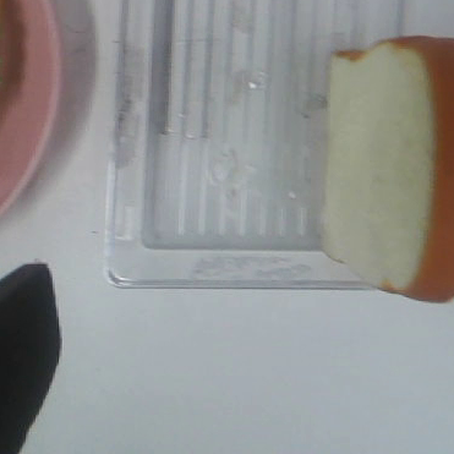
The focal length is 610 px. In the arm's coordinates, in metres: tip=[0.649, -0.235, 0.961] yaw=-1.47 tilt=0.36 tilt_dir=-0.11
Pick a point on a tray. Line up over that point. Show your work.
Tray: at (249, 87)
Going straight down, the gripper lands at: (231, 191)
Error right in the picture ≈ 0.009 m
Error up in the picture ≈ 0.055 m
Picture right, in the arm's axes = (cos(yaw), sin(yaw)) = (cos(-1.47), sin(-1.47)) = (0.101, -0.995)
Picture up, in the arm's axes = (-sin(yaw), cos(yaw)) = (0.995, 0.101)
Move = error right × picture right + error up × picture up = 0.009 × (0.101, -0.995) + 0.055 × (0.995, 0.101) = (0.056, -0.003) m
Goal = tip + move = (0.649, -0.235) + (0.056, -0.003) = (0.705, -0.238) m
Distance to move = √(0.056² + (-0.003)²) = 0.056 m
Lined up to begin with (within 0.02 m)? 0.056 ≥ 0.02, so no
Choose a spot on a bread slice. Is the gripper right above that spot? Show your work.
Bread slice: at (400, 167)
Going straight down, the gripper lands at: (231, 191)
Error right in the picture ≈ 0.058 m
Error up in the picture ≈ 0.019 m
Picture right, in the arm's axes = (cos(yaw), sin(yaw)) = (cos(-1.47), sin(-1.47)) = (0.101, -0.995)
Picture up, in the arm's axes = (-sin(yaw), cos(yaw)) = (0.995, 0.101)
Move = error right × picture right + error up × picture up = 0.058 × (0.101, -0.995) + 0.019 × (0.995, 0.101) = (0.025, -0.056) m
Goal = tip + move = (0.649, -0.235) + (0.025, -0.056) = (0.674, -0.291) m
Distance to move = √(0.025² + (-0.056)²) = 0.061 m
Lined up (within 0.02 m)? 0.061 ≥ 0.02, so no
